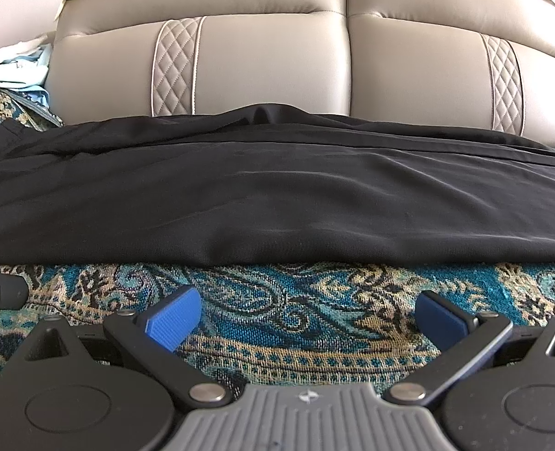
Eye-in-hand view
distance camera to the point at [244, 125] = 0.335 m.
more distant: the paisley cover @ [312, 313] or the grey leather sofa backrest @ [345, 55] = The grey leather sofa backrest.
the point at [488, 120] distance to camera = 0.573 m.
